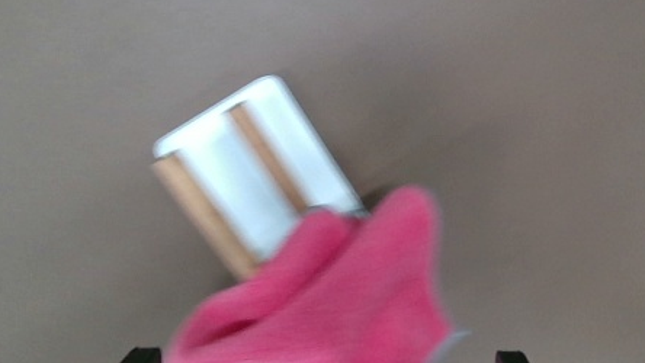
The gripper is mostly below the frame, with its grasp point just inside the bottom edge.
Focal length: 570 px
Depth estimate for the towel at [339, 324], please. I need it in centimetres.
Maybe 32.8 centimeters.
Is the robot's tool lined up with the towel, allowing 3 centimeters of error? Write 1 for yes and 0 for no.
0
